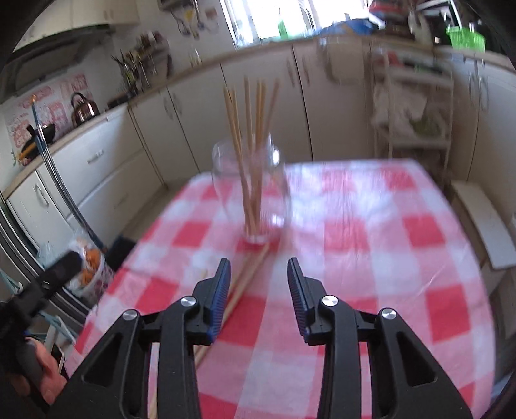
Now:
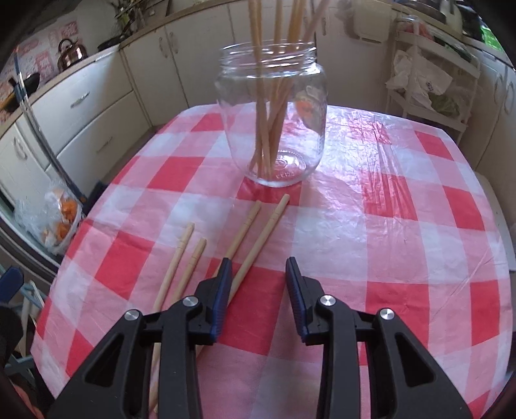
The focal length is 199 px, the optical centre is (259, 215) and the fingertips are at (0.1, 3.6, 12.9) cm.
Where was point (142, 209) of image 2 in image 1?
[168, 261]
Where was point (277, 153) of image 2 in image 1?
[260, 215]
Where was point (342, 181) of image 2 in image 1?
[310, 229]
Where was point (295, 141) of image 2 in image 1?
[274, 202]
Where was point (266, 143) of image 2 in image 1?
[250, 211]
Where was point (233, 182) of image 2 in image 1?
[233, 240]
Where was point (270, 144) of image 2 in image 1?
[254, 212]
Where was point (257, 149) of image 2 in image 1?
[246, 214]
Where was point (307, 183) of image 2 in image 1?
[284, 235]
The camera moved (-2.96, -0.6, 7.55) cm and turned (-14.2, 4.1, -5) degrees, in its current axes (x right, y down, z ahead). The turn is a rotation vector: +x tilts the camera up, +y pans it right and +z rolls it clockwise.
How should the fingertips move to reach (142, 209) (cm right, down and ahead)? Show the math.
Same point in image 1: (168, 261)
Lens distortion: too large to triangulate
Depth by eye ≈ 17.9 cm
Right of the camera ≈ -12.1 cm
Down from the camera ≈ -0.6 cm
From the fingertips = (right, down, depth) - fingertips = (-12.1, -0.6, 17.9) - (0.1, 3.6, 12.9) = (-12.2, -4.2, 5.0) cm
Would closing now pinch that exact spot? no
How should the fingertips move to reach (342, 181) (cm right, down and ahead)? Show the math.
Same point in image 1: (310, 229)
Lens distortion: too large to triangulate
Depth by eye ≈ 17.1 cm
Right of the camera ≈ 7.7 cm
Down from the camera ≈ -3.2 cm
From the fingertips = (right, down, depth) - fingertips = (7.7, -3.2, 17.1) - (0.1, 3.6, 12.9) = (7.6, -6.8, 4.2) cm
Would closing now pinch that exact spot? no
